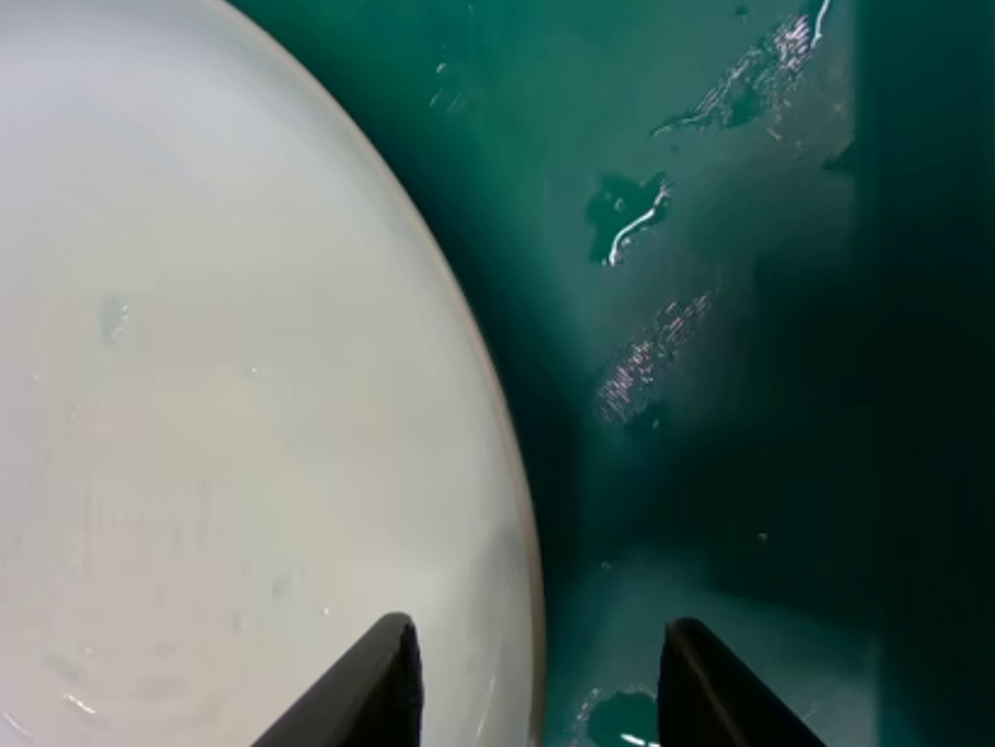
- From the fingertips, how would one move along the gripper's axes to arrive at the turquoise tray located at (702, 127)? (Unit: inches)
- 0.8 in to the right, 2.3 in up and 1.4 in forward from the fingertips.
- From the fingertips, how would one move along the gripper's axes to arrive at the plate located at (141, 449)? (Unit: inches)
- 2.6 in to the left, 0.2 in up and 1.6 in forward from the fingertips.
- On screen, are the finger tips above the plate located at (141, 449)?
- No.
